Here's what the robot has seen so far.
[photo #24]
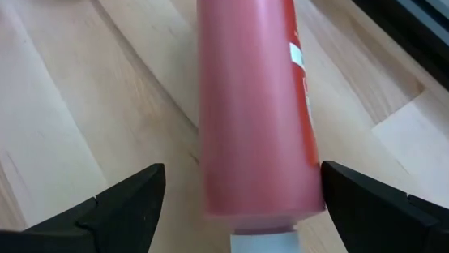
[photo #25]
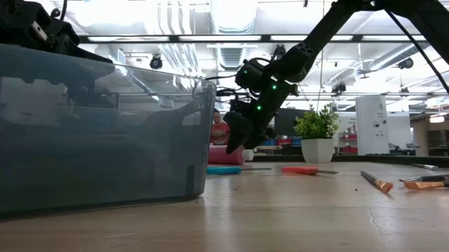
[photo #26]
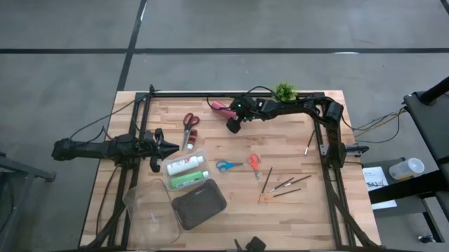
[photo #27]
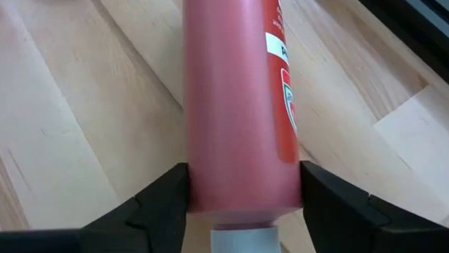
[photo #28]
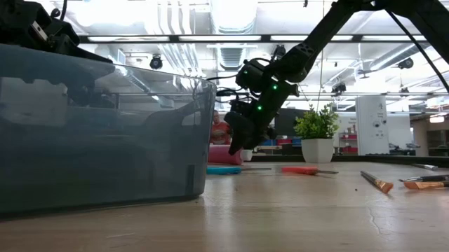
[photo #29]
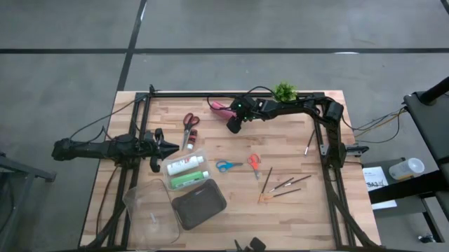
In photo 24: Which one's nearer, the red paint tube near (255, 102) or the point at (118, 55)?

The red paint tube near (255, 102), it seems.

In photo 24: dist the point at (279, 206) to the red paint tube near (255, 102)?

They're about 4 cm apart.

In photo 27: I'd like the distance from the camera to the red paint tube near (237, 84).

It's about 10 cm away.

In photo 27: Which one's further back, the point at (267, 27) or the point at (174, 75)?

The point at (174, 75) sits farther back.

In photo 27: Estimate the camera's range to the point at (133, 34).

Roughly 17 cm.

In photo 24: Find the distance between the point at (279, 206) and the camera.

Somewhere near 9 cm.

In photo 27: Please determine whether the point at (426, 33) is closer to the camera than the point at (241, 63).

Nope

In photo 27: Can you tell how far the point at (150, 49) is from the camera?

The depth is 17 cm.

